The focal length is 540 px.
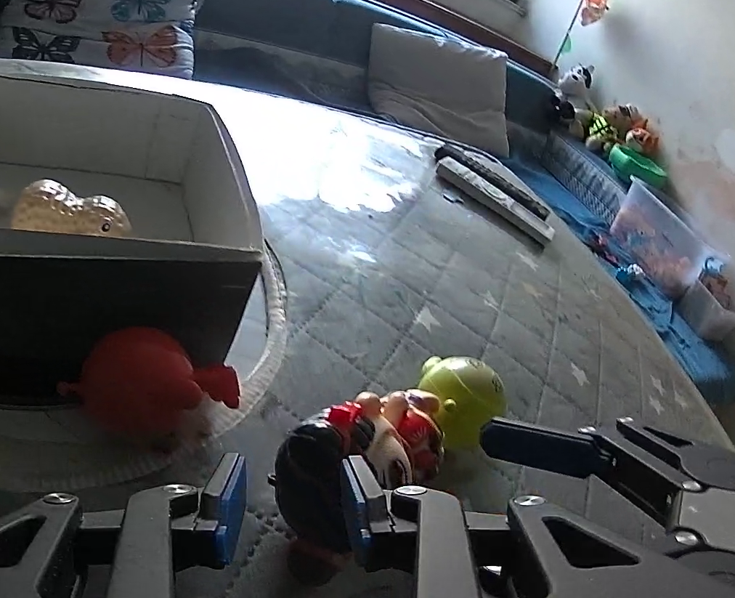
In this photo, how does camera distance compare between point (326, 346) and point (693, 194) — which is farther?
point (693, 194)

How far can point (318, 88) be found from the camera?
6.049ft

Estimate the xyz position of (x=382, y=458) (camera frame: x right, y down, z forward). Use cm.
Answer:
(0.6, 5.7, 18.7)

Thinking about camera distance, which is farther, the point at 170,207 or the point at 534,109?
the point at 534,109

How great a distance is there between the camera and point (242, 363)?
278mm

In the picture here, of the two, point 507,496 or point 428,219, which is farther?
point 428,219

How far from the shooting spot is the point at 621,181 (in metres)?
2.000

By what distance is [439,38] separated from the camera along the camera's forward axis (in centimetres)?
191.2

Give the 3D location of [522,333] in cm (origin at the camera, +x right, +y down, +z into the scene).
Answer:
(12.6, 2.6, 42.5)

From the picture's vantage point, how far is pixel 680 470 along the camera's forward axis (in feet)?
0.594

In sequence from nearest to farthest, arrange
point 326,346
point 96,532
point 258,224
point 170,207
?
point 96,532, point 258,224, point 326,346, point 170,207

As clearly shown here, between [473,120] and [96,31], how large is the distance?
136.8cm

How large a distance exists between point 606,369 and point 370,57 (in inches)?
69.59

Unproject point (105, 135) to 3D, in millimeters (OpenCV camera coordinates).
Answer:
(-181, -119, 337)

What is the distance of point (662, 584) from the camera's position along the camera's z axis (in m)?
0.063

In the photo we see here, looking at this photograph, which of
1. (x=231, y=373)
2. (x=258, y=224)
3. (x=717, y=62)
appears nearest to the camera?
(x=231, y=373)

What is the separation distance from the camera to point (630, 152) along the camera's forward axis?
6.657ft

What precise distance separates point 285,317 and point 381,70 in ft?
5.956

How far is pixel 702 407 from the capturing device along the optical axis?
49.8 centimetres

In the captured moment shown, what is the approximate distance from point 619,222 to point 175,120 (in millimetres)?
1881

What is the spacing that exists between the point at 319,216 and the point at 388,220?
0.071 metres

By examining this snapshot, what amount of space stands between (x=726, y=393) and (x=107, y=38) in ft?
7.354

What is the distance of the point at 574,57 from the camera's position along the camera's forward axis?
242.9 cm
